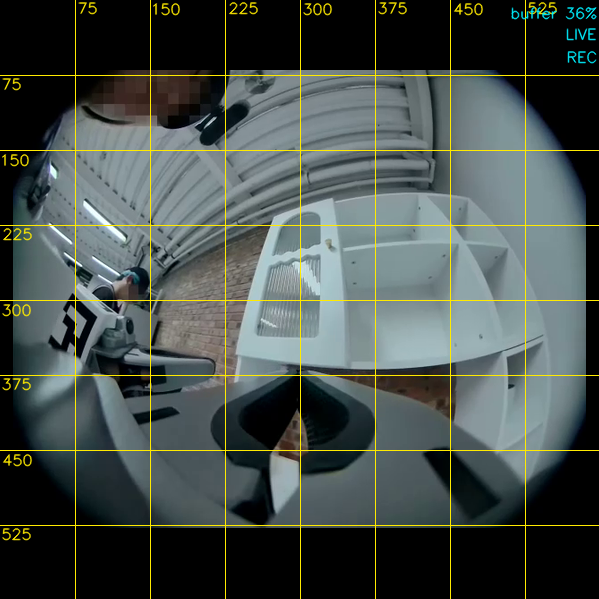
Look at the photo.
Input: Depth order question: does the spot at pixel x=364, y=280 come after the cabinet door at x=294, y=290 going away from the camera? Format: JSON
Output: {"result": true}
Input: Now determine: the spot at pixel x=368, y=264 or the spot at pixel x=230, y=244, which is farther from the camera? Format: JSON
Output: {"result": "spot at pixel x=230, y=244"}
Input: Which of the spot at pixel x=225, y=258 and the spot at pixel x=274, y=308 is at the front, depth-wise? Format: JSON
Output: {"result": "spot at pixel x=274, y=308"}
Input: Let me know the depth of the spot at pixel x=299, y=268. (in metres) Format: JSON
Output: {"result_m": 0.409}
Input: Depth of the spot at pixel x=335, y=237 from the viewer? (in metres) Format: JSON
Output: {"result_m": 0.396}
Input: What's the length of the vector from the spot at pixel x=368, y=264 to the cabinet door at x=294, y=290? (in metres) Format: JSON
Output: {"result_m": 0.269}
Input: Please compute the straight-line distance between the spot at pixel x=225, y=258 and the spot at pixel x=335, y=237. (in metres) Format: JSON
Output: {"result_m": 1.293}
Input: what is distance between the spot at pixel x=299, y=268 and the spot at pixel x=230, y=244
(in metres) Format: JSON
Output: {"result_m": 1.432}
